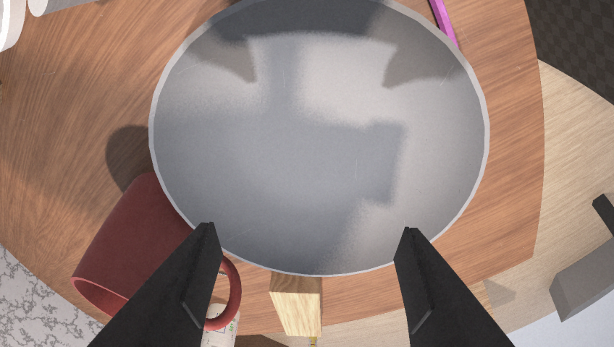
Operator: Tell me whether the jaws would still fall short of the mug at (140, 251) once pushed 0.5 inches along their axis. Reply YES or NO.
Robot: YES.
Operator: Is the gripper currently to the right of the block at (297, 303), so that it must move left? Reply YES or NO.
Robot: YES.
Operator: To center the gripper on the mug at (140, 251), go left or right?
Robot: left
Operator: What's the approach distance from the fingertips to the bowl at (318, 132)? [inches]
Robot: 3.3
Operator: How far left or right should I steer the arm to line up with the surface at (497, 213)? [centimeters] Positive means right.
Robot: +16.8
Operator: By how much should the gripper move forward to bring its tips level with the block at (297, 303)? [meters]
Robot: 0.069
